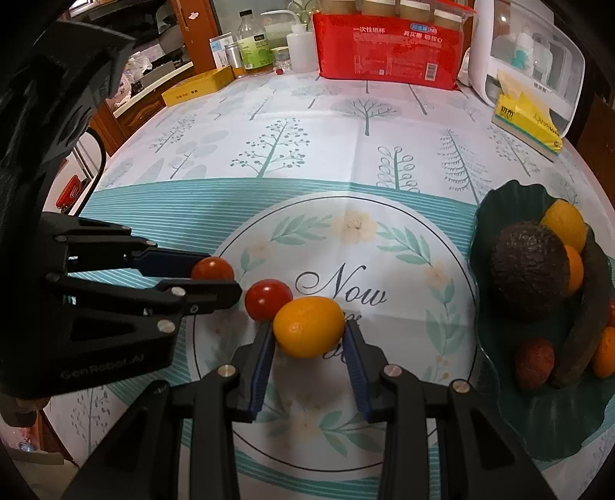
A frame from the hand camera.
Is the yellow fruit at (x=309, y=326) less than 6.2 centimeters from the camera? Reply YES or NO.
NO
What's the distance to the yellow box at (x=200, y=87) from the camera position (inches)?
15.8 inches
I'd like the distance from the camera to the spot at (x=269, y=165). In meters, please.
0.218 meters
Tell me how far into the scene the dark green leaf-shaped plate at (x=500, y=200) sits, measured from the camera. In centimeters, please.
13.8 centimeters
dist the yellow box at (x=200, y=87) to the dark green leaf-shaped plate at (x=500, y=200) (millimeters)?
621 millimeters
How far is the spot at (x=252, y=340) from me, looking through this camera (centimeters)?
13.6 centimeters
